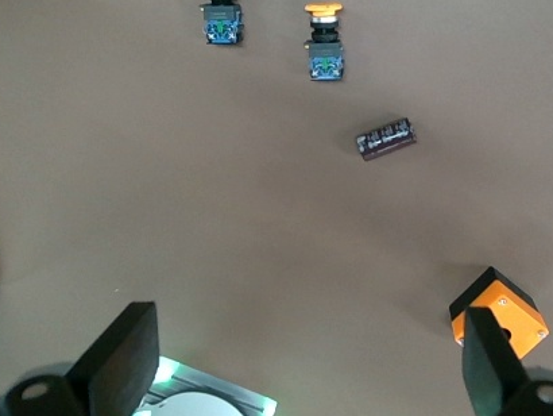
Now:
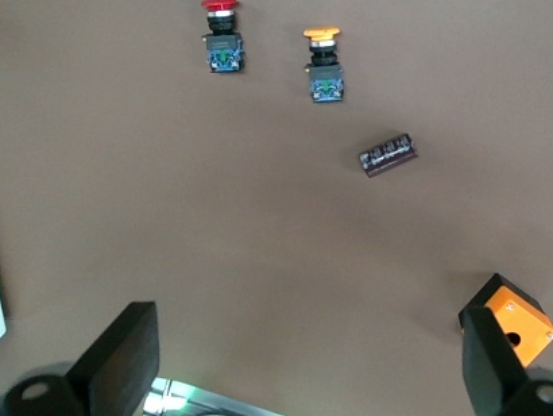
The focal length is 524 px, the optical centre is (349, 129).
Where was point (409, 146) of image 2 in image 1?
[408, 131]
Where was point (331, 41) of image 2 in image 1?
[332, 17]
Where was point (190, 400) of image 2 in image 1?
[174, 375]
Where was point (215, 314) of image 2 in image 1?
[202, 291]
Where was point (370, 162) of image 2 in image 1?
[367, 146]
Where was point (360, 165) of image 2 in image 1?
[357, 148]
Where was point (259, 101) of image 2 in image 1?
[256, 77]
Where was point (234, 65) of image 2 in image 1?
[231, 37]
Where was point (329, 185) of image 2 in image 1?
[324, 167]
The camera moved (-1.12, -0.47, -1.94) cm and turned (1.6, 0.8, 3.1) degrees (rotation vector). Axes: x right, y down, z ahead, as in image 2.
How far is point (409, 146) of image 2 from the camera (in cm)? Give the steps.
Same point in image 1: (408, 131)
Lens distortion: small
Without the rotation = (408, 131) rotated by (-1.6, -0.8, -3.1) degrees = (401, 143)
Parallax in x = 401 − 409 = -8 px, too small to triangulate
Depth by eye ≈ 58.6 cm
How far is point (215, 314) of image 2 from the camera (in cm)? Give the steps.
Same point in image 1: (202, 291)
Lens distortion: small
Without the rotation = (202, 291) rotated by (-1.6, -0.8, -3.1) degrees = (202, 316)
Parallax in x = 202 − 215 = -13 px
Pixels from centre = 202 − 349 = -147 px
Depth = (focal length × move right − pixels from centre × move ahead) / parallax = (524 × (-1.12) − (-147) × (-1.94)) / (-13) = (-586.88 − 285.18) / (-13) = -872.06 / (-13) = 67.1 cm
